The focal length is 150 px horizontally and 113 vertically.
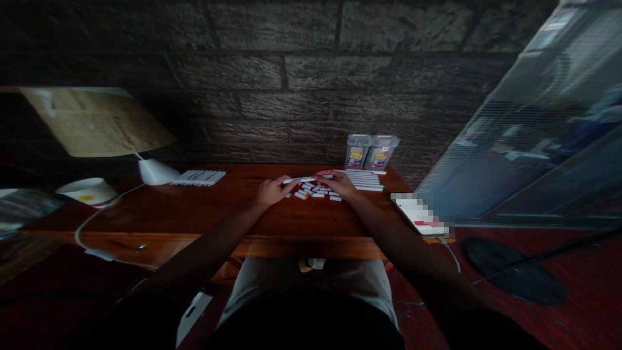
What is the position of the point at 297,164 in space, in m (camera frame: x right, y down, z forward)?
(-0.070, -0.068, 0.667)

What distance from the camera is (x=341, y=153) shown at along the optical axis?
62.1 cm

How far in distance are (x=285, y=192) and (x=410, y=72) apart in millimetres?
555

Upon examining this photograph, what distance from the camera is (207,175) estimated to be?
0.534 m

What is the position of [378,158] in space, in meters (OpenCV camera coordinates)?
(0.229, -0.085, 0.548)

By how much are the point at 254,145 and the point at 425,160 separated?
699mm

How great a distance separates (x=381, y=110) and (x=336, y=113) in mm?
142

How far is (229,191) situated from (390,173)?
561mm

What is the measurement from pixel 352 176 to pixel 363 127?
230 mm

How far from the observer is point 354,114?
1.672ft

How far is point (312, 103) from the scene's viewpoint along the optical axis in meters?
0.488

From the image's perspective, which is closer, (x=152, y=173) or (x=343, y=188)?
(x=343, y=188)

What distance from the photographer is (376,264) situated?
0.439 meters

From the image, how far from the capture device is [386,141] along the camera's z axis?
1.645ft

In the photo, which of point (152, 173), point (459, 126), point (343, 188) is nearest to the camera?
point (343, 188)

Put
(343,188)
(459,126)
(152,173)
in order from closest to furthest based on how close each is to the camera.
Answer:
(343,188) → (152,173) → (459,126)

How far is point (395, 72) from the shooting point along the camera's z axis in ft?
1.401

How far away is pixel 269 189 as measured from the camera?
0.391 m

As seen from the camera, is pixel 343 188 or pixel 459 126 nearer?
pixel 343 188

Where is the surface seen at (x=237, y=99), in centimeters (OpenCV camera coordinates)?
(-24.1, -32.3, 48.7)

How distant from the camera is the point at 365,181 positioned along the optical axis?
0.511m

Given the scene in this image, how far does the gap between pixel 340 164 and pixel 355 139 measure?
176 mm
